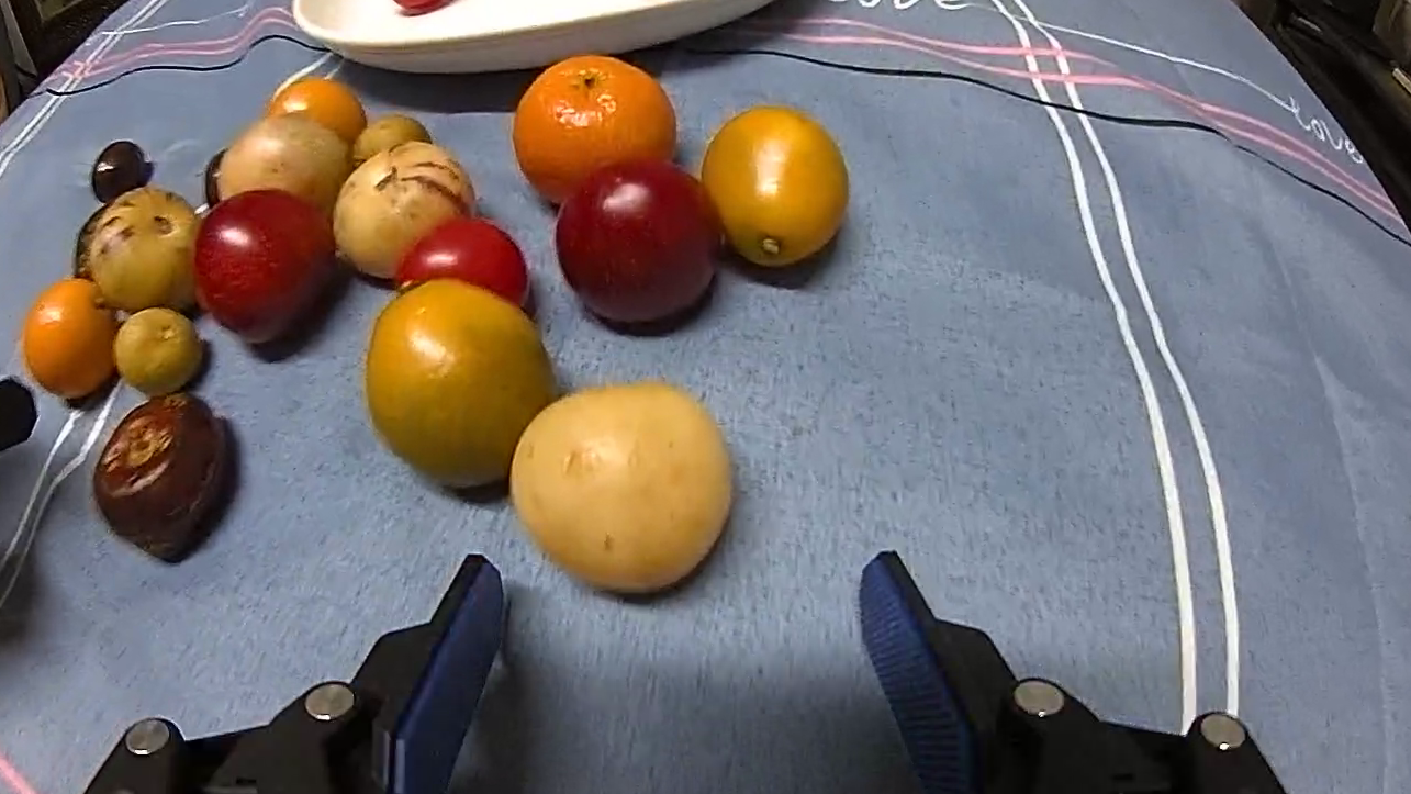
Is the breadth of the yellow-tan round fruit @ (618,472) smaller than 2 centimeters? No.
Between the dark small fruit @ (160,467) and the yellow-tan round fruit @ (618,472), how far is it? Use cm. 11.0 centimeters.
